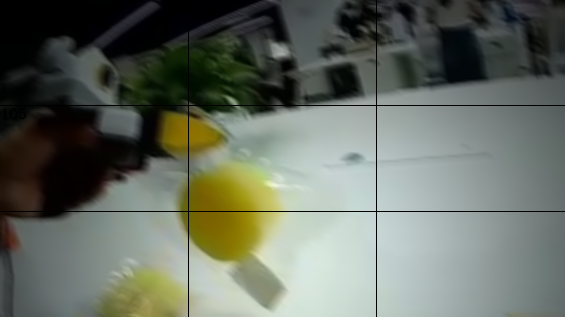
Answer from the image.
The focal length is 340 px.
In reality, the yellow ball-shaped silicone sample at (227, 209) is 8 cm wide.
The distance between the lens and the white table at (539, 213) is 32 cm.
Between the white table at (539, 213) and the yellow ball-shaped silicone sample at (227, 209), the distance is 34 cm.
